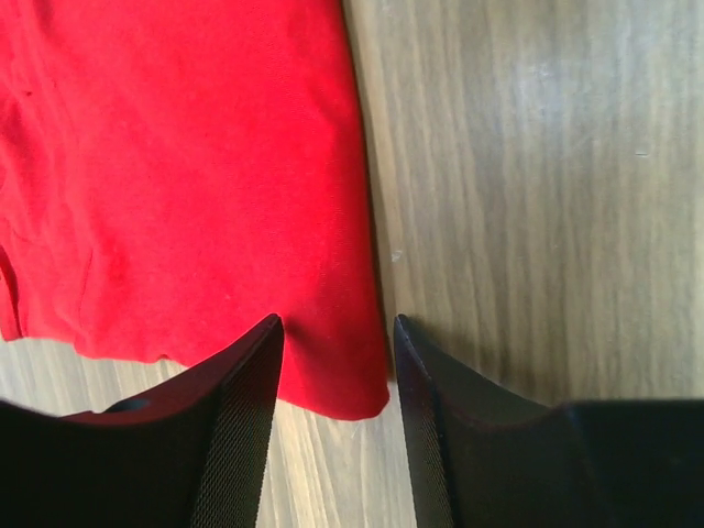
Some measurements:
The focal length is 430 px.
**please estimate depth for point (81, 132)
Roughly is fine.**
About 23 cm.

**Camera-wise, point (561, 254) or point (224, 24), which is closer?**
Point (561, 254).

**Depth reading at point (415, 340)? Roughly is fine.**
About 12 cm.

**What's the distance to point (32, 17) from the camera position? Roughly is fine.**
About 22 cm.

**What depth would a depth sensor at the camera report for point (366, 76)? Roughly is fine.**
About 14 cm.

